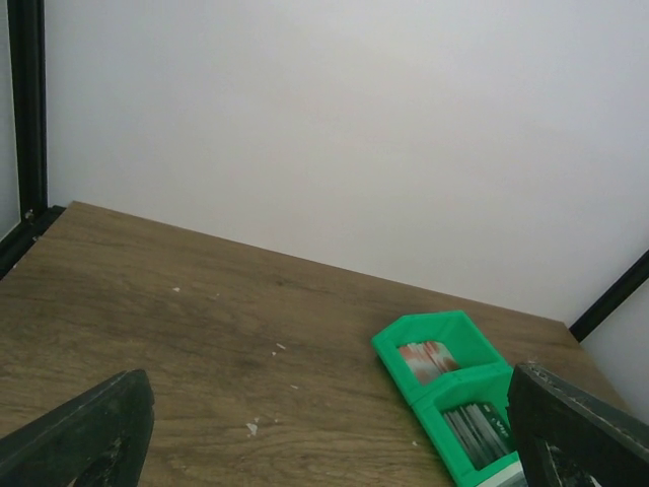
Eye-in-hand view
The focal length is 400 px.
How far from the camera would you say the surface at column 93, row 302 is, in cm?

53.9

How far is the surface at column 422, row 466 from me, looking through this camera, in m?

0.518

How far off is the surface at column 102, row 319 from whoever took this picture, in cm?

52.3

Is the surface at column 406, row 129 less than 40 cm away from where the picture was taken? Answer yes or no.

No.

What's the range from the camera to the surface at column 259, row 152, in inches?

26.5

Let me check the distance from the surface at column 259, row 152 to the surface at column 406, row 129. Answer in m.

0.252

